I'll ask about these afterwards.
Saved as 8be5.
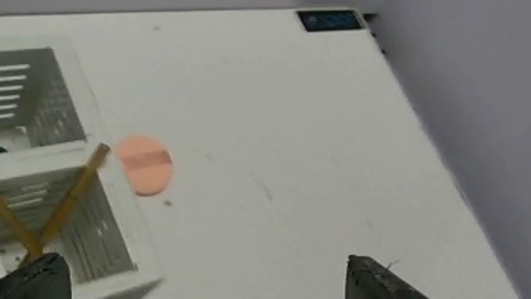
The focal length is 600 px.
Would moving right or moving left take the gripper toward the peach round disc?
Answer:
left
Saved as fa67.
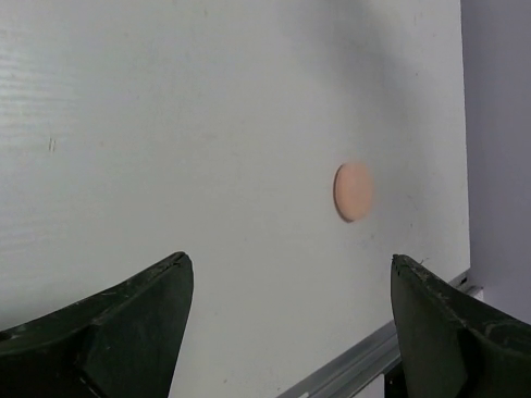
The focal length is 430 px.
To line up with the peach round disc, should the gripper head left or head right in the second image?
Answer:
right
